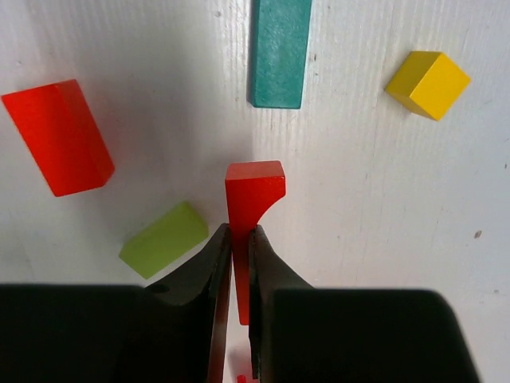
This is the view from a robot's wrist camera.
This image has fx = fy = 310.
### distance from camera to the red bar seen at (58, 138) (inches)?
5.5

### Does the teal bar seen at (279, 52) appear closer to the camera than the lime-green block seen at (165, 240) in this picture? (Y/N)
Y

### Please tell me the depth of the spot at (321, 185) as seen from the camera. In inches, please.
7.8

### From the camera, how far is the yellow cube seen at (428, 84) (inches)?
6.1

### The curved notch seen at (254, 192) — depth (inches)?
5.3

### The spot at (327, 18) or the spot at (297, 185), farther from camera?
spot at (297, 185)

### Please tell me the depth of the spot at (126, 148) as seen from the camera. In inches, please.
6.7

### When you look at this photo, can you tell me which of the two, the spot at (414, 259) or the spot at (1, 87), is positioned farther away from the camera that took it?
spot at (414, 259)

